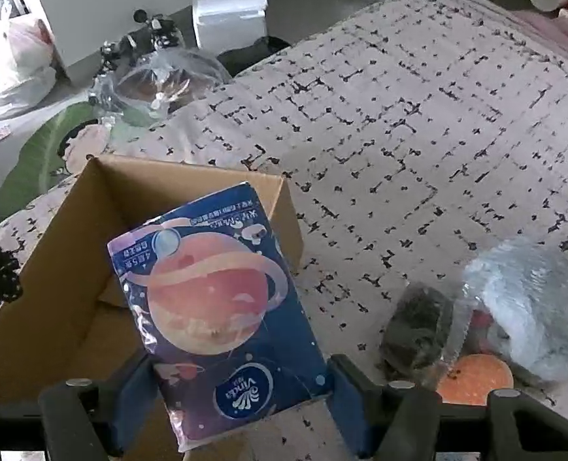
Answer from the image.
Where in the image can you see the open cardboard box? (x=52, y=271)
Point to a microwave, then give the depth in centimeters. Can't see any microwave.
Tell me the distance between the camera and the surface at (x=122, y=8). [centimeters] Number only. 126.1
